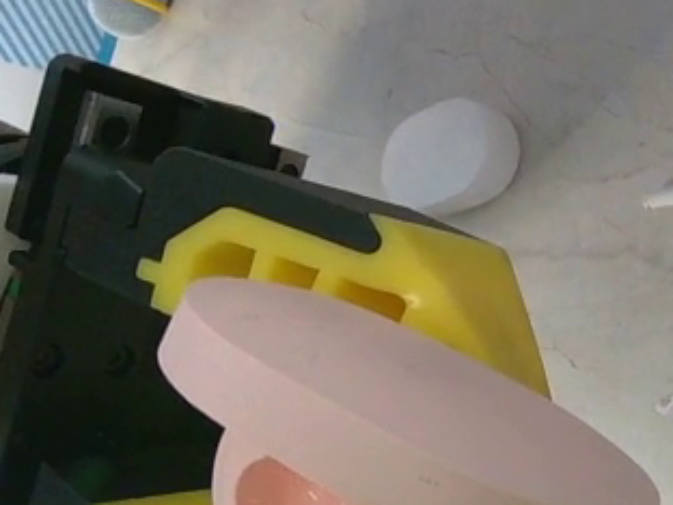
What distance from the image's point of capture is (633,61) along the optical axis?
0.296 m

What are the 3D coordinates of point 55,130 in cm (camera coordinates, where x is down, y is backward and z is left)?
(-2.1, -15.3, 4.9)

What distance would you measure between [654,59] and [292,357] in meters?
0.242

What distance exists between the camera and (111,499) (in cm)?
14.2

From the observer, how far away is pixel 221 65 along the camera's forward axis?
0.523 metres

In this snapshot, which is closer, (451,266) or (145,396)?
(451,266)

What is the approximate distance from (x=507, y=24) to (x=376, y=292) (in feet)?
0.823

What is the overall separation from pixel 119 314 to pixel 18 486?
35 millimetres

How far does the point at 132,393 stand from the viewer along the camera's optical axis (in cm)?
16.3

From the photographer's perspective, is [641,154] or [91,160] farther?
[641,154]

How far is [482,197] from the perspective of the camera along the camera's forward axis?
1.092 ft

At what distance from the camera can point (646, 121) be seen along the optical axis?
28.9 centimetres

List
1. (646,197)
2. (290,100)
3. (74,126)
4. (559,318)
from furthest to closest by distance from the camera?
(290,100) > (559,318) > (646,197) > (74,126)

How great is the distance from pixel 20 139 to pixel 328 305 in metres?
0.136

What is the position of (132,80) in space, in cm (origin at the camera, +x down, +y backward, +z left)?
(-3.1, -15.7, 3.7)

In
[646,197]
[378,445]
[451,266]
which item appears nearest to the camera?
[378,445]

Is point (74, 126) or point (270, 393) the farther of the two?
point (74, 126)

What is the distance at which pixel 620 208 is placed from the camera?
11.53 inches

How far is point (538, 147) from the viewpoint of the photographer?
0.325 m

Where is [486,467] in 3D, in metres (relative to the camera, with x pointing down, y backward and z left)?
(0.020, -0.079, -0.014)

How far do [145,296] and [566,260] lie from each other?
0.684ft

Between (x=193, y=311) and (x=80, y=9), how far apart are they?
0.650 m

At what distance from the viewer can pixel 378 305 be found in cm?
12.3
